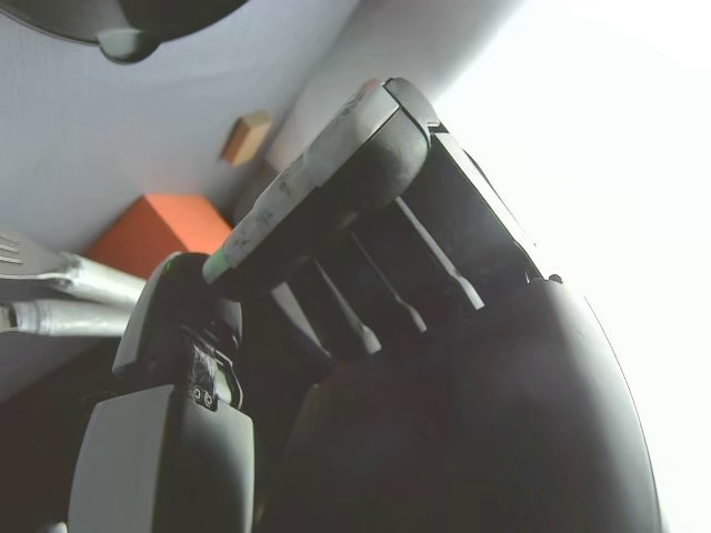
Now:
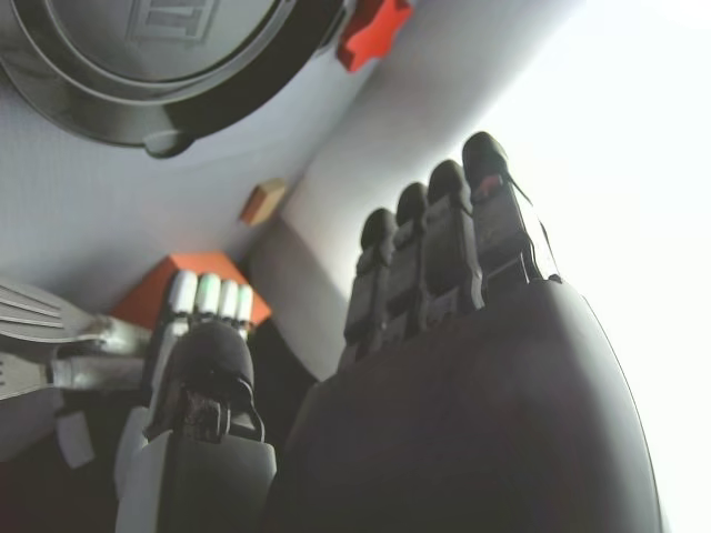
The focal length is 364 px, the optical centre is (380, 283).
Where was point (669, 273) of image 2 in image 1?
[677, 226]
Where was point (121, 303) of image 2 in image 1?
[93, 246]
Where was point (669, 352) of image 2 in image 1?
[668, 309]
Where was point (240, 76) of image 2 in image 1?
out of view
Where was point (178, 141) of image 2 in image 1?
[140, 44]
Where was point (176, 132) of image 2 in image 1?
[136, 32]
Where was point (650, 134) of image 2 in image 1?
[674, 70]
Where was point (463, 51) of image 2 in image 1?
out of view
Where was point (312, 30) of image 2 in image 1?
out of view
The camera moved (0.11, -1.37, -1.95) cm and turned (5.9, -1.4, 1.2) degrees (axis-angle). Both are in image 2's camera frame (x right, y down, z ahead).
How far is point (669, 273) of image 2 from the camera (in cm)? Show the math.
In image 1: (677, 226)
Lens distortion: small
With the camera's turn undone = (677, 226) rotated by (-5.9, 1.4, -1.2) degrees = (688, 257)
Shift in x = 688 − 669 = 19 px
Pixels from centre = 688 − 380 = 308 px
Depth = (focal length × move right − pixels from centre × move ahead) ÷ shift = (364 × 0.11 − 308 × (-1.95)) ÷ 19 = (40.04 − (-600.6)) ÷ 19 = 640.64 ÷ 19 = 33.7 cm
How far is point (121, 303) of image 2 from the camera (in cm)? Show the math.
In image 1: (93, 246)
Lens distortion: small
With the camera's turn undone = (93, 246) rotated by (-5.9, 1.4, -1.2) degrees = (108, 290)
Shift in x = 108 − 121 = -13 px
Pixels from centre = 108 − 380 = -272 px
Depth = (focal length × move right − pixels from centre × move ahead) ÷ shift = (364 × 0.11 − (-272) × (-1.95)) ÷ (-13) = (40.04 − 530.4) ÷ (-13) = -490.36 ÷ (-13) = 37.7 cm
